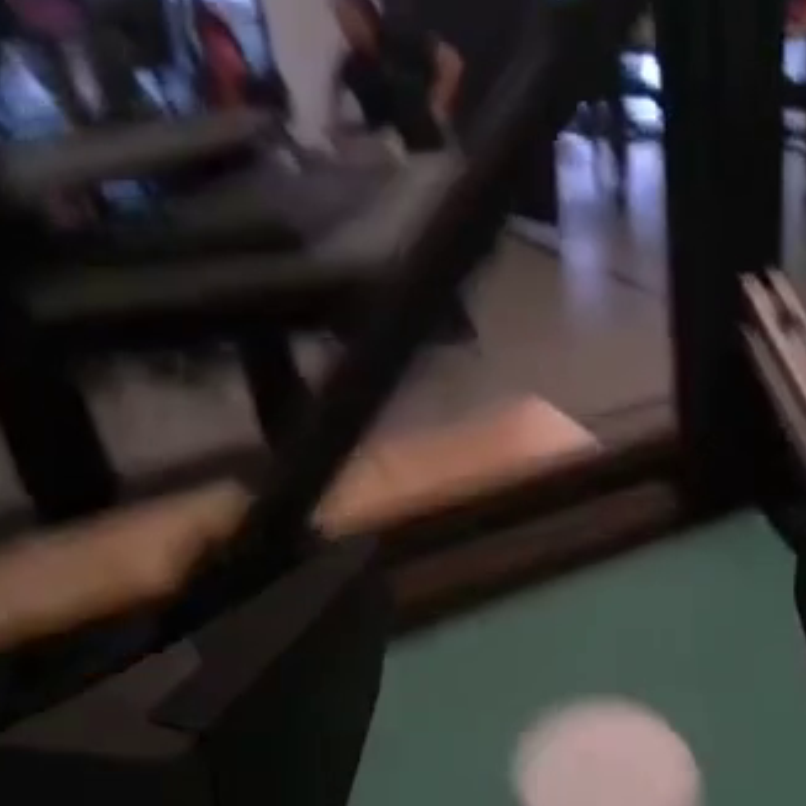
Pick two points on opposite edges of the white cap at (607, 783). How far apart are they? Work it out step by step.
True span ≈ 3.4 cm
Edges: (516, 783), (698, 783)
Apparent span = 698 − 516 = 182 px
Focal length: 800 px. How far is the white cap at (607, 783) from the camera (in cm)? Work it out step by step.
Distance from the camera = focal length × true span ÷ apparent span = 800 × 3.4 ÷ 182 = 14.9 cm
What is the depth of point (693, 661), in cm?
26.3
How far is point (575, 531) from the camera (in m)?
0.33
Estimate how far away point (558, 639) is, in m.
0.28
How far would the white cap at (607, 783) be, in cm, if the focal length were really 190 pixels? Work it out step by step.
Distance from the camera = focal length × true span ÷ apparent span = 190 × 3.4 ÷ 182 = 3.5 cm
